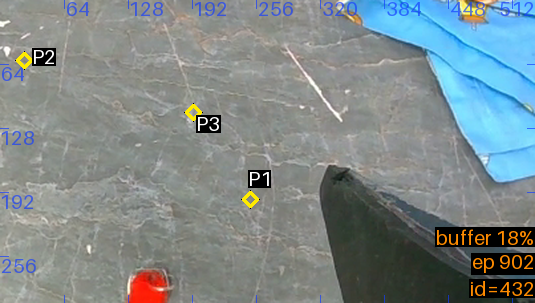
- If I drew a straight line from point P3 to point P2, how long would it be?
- Roughly 12.8 centimetres
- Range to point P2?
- Roughly 38.5 centimetres
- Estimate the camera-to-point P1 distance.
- Roughly 37.3 centimetres
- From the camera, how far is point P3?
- Roughly 38.9 centimetres
